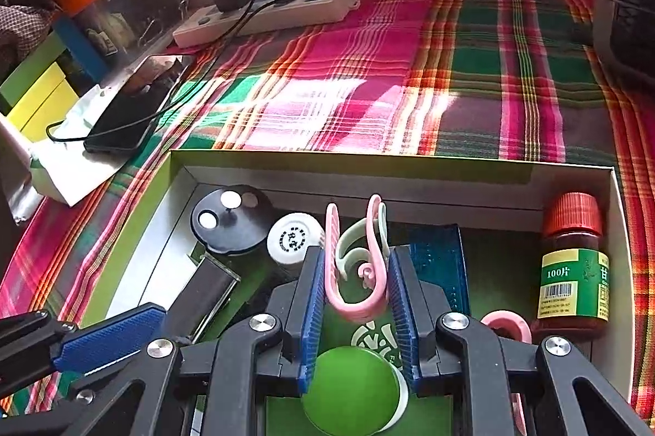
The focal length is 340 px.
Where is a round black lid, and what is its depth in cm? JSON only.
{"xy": [229, 219], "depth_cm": 16.7}
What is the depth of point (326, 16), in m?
0.326
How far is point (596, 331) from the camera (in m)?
0.088
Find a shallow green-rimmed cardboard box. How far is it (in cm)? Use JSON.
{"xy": [467, 172], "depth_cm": 14.1}
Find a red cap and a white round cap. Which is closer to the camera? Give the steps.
Red cap: at (573, 215), depth: about 11.2 cm
White round cap: at (294, 238), depth: about 15.0 cm
Compare the depths: 11.2 < 15.0
Closer to the camera: red cap
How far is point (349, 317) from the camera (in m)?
0.111
